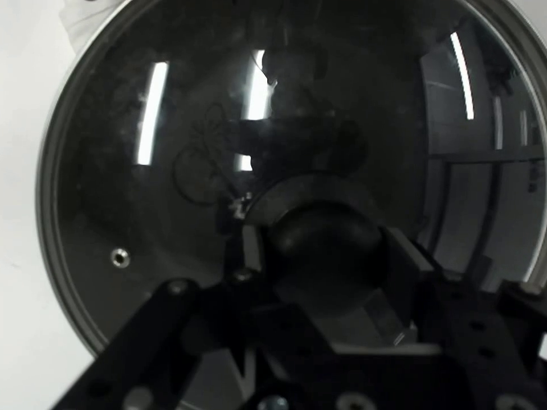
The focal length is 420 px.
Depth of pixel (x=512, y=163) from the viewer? 21.5 centimeters
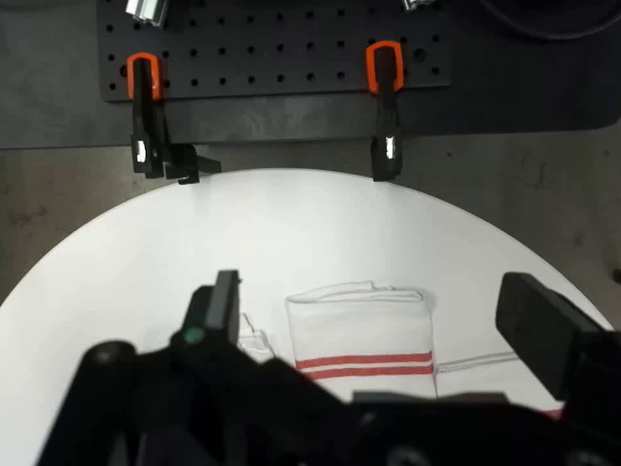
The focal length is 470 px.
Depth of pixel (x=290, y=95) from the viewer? 41.2 centimeters
